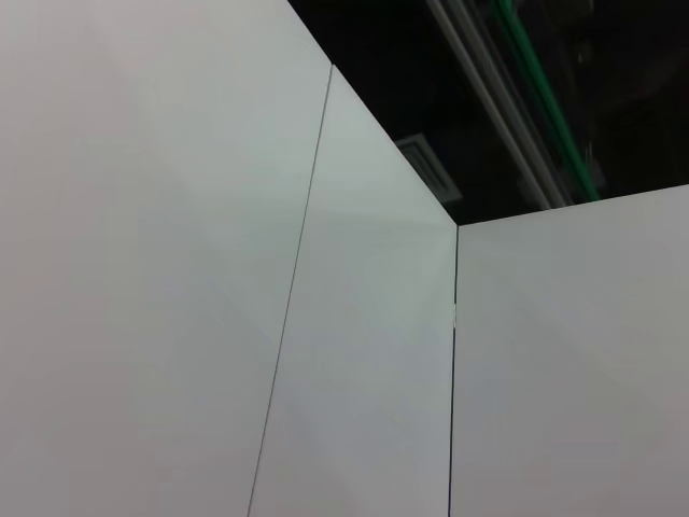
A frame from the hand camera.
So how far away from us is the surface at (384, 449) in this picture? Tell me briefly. The distance between the lens and the surface at (384, 449) is 77.3 cm.
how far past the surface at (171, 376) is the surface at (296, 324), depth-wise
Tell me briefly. In this image, the surface at (296, 324) is behind the surface at (171, 376) by roughly 16.3 cm.
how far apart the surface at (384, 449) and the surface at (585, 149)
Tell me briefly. From the surface at (384, 449) to the surface at (585, 149) it is 315.3 cm.
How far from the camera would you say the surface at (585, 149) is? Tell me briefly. The z-distance from the camera to the surface at (585, 149) is 353.9 cm.
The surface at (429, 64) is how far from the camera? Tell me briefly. The surface at (429, 64) lies at roughly 291.1 cm from the camera.
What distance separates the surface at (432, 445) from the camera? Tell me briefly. Looking through the camera, the surface at (432, 445) is about 89.2 cm away.
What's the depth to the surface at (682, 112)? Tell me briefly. The surface at (682, 112) has a depth from the camera of 344.9 cm.
